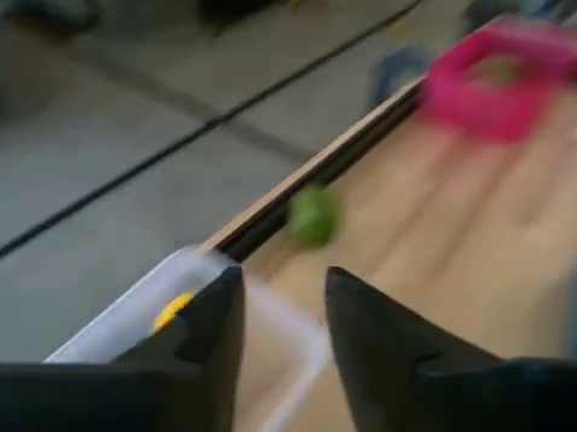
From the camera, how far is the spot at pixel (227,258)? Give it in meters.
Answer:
0.332 m
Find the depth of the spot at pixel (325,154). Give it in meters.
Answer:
0.437 m
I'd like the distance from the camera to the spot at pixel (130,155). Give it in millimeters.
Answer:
1955 mm
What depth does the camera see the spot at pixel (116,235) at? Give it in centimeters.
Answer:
154.8 cm
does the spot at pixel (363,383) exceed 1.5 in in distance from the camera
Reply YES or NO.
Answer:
YES
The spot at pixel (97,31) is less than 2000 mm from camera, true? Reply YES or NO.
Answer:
NO
